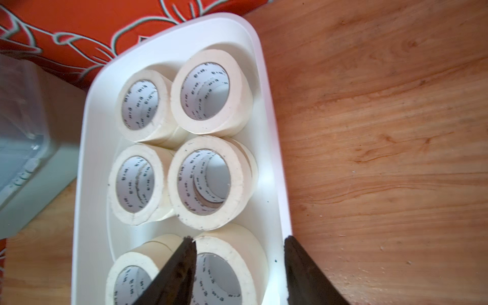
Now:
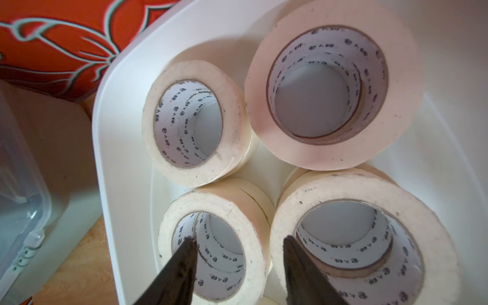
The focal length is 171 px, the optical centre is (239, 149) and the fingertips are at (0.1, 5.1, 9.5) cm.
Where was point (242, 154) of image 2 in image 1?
[168, 127]
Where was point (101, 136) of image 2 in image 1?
[90, 106]
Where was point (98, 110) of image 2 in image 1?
[92, 90]
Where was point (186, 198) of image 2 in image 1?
[131, 148]
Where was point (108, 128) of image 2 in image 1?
[96, 104]
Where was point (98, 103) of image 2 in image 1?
[93, 86]
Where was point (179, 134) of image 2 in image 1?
[142, 115]
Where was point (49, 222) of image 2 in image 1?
[44, 156]
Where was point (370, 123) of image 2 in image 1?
[220, 110]
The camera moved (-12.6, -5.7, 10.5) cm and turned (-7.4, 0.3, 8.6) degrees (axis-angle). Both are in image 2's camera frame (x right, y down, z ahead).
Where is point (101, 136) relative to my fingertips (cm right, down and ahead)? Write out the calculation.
Same point in image 1: (90, 106)
Lens distortion: small, but non-square pixels can throw off triangulation
Depth by eye: about 19.6 cm
Right of the camera = (x - centre x) * depth / focal length = (101 - 239) * 19.6 / 171 = -15.8 cm
Down from the camera = (y - centre y) * depth / focal length = (136 - 149) * 19.6 / 171 = -1.5 cm
Offset = (right, down, depth) - fingertips = (-15.8, -1.5, 19.6) - (0.1, 5.1, 9.5) = (-15.9, -6.6, 10.1) cm
Would the fingertips close on that exact spot? no
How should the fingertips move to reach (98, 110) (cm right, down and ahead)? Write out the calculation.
Same point in image 1: (92, 90)
Lens distortion: small, but non-square pixels can throw off triangulation
Depth by eye: about 19.3 cm
Right of the camera: about -16.0 cm
Down from the camera: about -4.1 cm
Offset = (right, down, depth) - fingertips = (-16.0, -4.1, 19.3) - (0.1, 5.1, 9.5) = (-16.1, -9.2, 9.8) cm
Would the fingertips close on that exact spot? no
